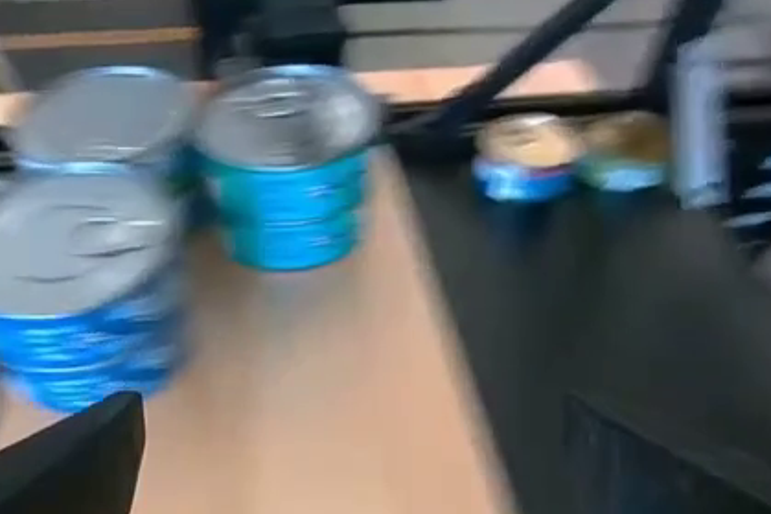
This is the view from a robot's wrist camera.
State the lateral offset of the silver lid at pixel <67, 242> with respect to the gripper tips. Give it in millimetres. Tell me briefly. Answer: Close to 97 millimeters left.
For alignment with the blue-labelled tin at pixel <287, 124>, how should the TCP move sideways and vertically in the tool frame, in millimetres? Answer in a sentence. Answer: Move 16 millimeters left and 43 millimeters up.
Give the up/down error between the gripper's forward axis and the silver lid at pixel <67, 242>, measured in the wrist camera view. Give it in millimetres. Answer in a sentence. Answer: Shift 4 millimeters up to line up.
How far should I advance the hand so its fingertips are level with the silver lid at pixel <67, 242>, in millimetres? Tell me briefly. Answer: Approx. 120 millimeters.
